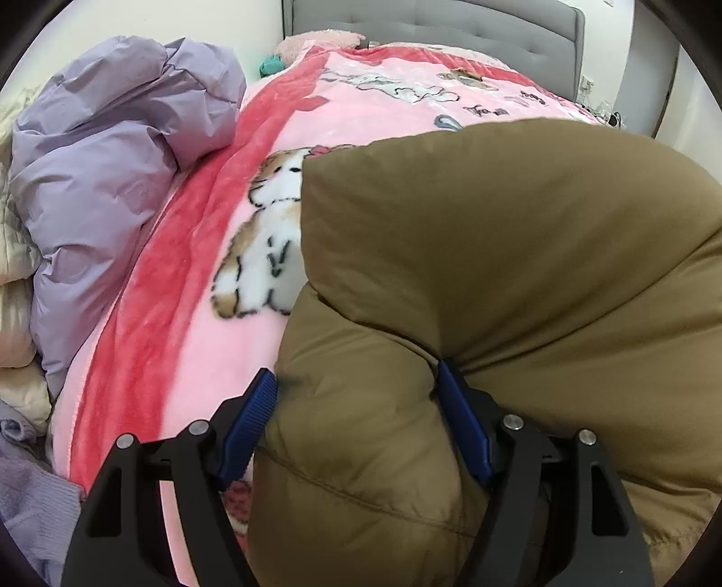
Q: Identify whichever of the surface at (256,241) and the pink blanket at (361,117) lies farther from the camera.
Options: the pink blanket at (361,117) | the surface at (256,241)
A: the pink blanket at (361,117)
Q: What's the distance to the surface at (219,235) from the camera position?
Options: 24.5 cm | 14.1 cm
A: 24.5 cm
Q: farther from camera: the surface at (185,216) or the surface at (212,412)?
Options: the surface at (212,412) | the surface at (185,216)
A: the surface at (185,216)
Q: what depth is the surface at (150,207) at
Options: 16.7 cm | 34.5 cm | 24.0 cm | 11.6 cm
A: 24.0 cm
Q: How far would I have to move to get from the pink blanket at (361,117) to the surface at (256,241) in a straight line?
Options: 58.0 cm | 30.4 cm
A: 30.4 cm
Q: Now find how far the surface at (240,421) is from the surface at (150,207).
Options: 58.6 cm | 115.6 cm | 29.7 cm
A: 29.7 cm
